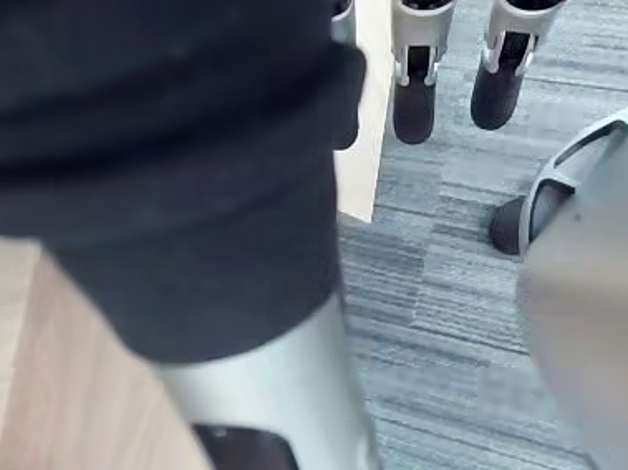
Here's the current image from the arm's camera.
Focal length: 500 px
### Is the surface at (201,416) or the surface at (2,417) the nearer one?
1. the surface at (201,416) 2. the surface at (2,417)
1

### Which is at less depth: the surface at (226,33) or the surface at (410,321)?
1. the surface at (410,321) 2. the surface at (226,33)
2

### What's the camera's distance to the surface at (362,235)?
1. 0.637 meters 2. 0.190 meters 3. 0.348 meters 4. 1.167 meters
1

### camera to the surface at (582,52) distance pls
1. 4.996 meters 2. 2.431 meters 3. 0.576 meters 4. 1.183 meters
3

